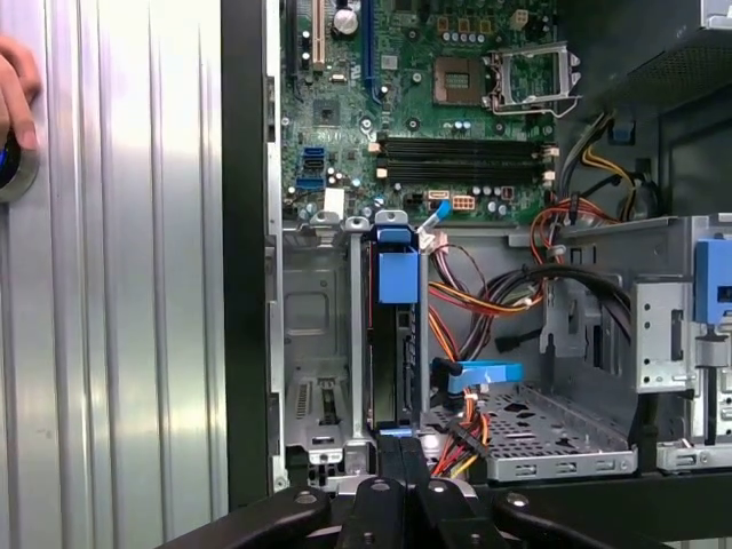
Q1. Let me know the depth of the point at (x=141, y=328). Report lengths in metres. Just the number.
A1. 0.372

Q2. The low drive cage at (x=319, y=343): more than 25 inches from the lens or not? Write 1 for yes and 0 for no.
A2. 0

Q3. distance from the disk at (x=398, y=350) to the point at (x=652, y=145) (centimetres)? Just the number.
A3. 33.8

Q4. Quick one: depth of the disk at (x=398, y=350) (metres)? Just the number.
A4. 0.240

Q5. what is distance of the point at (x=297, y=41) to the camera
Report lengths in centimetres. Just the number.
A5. 36.1

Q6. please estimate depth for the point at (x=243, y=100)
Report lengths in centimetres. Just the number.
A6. 21.0

